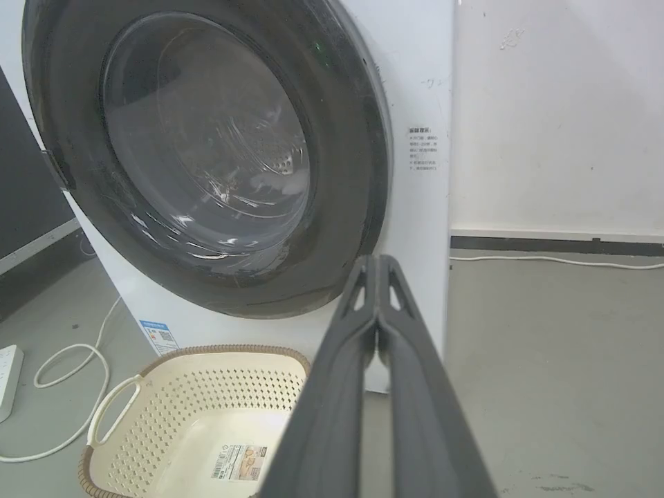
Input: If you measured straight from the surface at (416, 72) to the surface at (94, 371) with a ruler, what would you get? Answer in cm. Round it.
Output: About 91 cm.
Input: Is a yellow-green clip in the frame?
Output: nope
